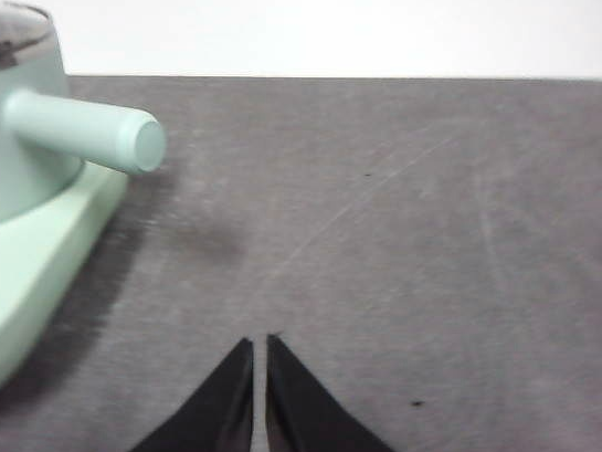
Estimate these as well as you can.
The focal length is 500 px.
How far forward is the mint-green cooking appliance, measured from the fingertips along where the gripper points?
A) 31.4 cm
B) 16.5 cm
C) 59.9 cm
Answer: B
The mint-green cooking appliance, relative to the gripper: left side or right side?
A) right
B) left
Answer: B
